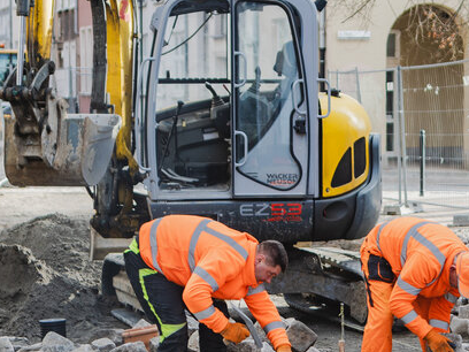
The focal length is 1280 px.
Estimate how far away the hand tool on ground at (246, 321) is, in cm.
993.0
